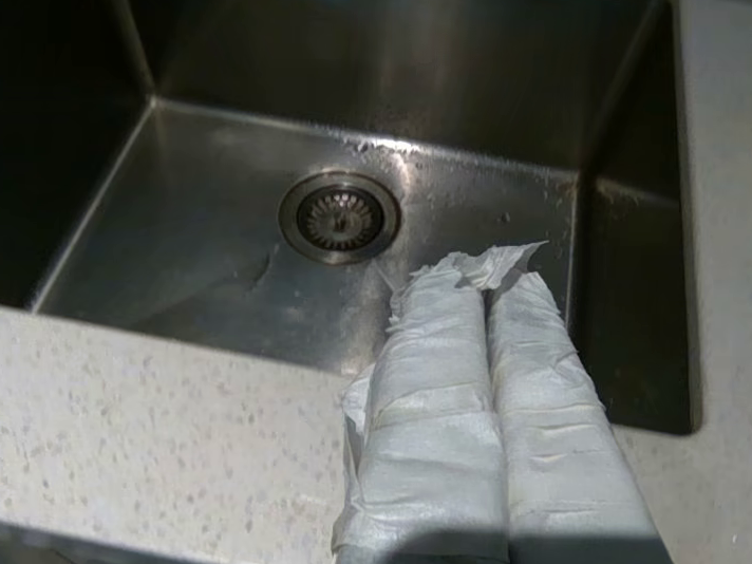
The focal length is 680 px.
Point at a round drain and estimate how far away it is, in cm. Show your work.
Position in the image: (340, 209)
Edge pixels: (279, 218), (398, 218)
Size in the image = 398 - 279 = 119 px
Actual size: about 11.6 cm
Depth = focal length * actual size / size in the image = 680 * 11.6 / 119 = 66.3 cm
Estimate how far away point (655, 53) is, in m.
0.54
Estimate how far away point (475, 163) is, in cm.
70.5
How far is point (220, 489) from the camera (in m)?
0.30
